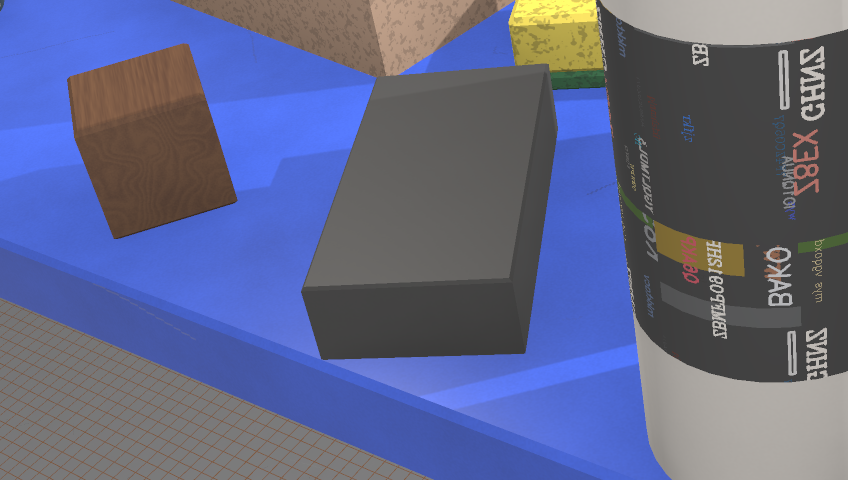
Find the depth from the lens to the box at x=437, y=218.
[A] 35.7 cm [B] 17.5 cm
[A] 35.7 cm
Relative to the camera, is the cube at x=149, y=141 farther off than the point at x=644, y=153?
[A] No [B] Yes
[B] Yes
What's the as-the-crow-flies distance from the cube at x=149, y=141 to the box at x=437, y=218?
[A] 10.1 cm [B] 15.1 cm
[A] 10.1 cm
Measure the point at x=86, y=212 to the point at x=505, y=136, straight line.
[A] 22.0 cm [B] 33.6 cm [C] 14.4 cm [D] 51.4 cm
[C] 14.4 cm
